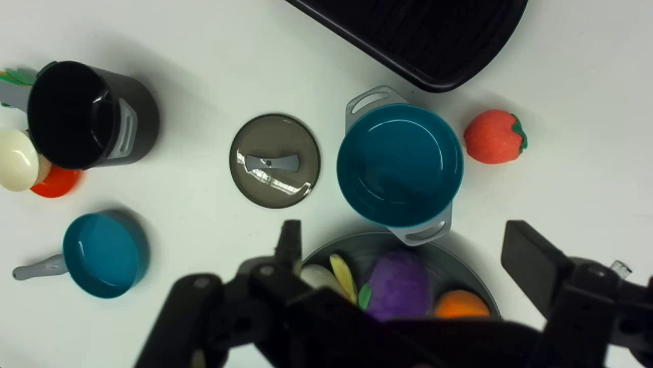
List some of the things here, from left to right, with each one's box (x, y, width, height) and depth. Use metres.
1. blue frying pan: [13, 212, 136, 86], 0.496 m
2. black pot: [27, 61, 133, 109], 0.468 m
3. black tray: [287, 0, 241, 93], 0.389 m
4. dark gray plate: [304, 232, 196, 85], 0.412 m
5. yellow toy banana: [330, 254, 28, 50], 0.413 m
6. blue pot: [337, 86, 126, 160], 0.406 m
7. purple toy eggplant: [366, 251, 66, 70], 0.367 m
8. orange toy fruit: [434, 290, 56, 28], 0.387 m
9. orange toy fruit: [464, 110, 64, 54], 0.351 m

